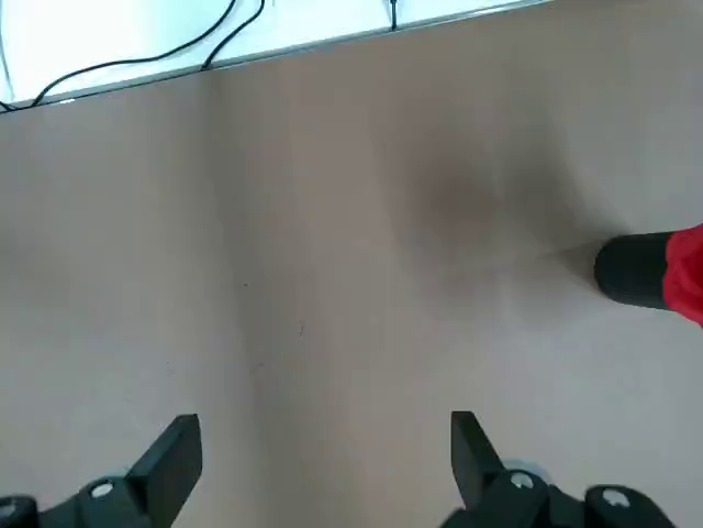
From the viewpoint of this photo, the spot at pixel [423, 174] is 58.6 cm away.
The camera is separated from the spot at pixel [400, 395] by 58.8 cm.
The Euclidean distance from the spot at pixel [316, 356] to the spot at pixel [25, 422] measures 41.7 cm.
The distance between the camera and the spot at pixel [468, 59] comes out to 58.4 cm.
